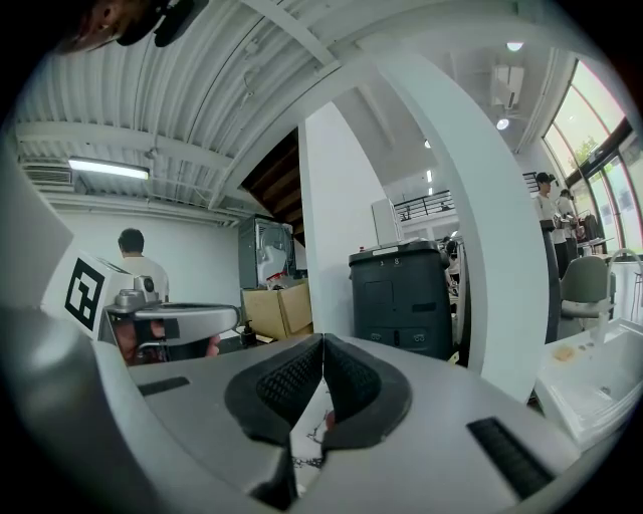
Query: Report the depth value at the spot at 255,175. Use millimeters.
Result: 2022
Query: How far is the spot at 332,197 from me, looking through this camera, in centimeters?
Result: 122.2
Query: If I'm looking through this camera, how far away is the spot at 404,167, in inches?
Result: 179.9
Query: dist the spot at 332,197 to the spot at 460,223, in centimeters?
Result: 95.8
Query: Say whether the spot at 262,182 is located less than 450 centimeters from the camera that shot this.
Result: yes
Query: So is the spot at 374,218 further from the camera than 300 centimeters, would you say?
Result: no
